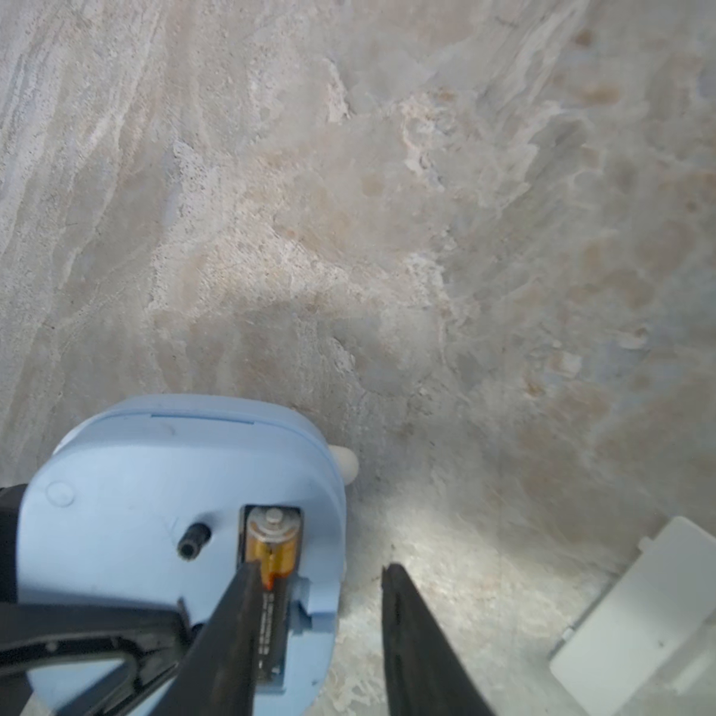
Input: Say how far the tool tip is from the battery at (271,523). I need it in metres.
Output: 0.021 m
